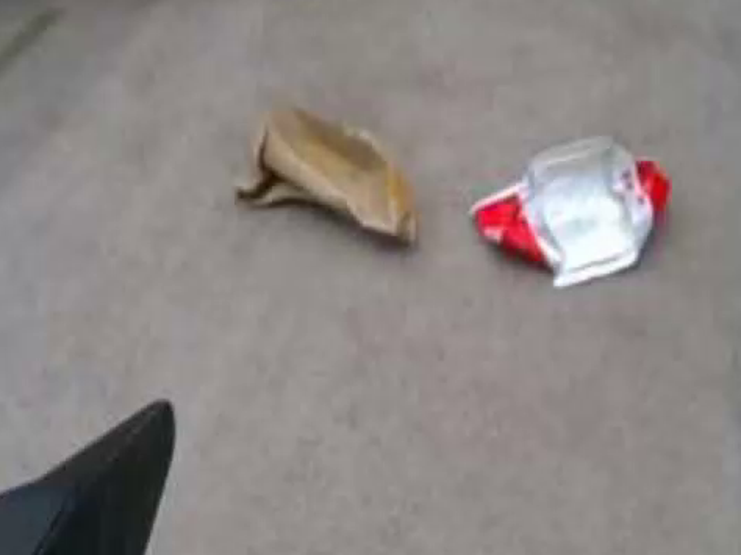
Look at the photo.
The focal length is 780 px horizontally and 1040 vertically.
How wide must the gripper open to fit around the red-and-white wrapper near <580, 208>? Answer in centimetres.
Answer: 10.3
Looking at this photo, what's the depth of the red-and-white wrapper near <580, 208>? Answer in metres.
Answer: 0.607
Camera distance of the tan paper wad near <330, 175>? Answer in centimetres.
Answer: 65.5
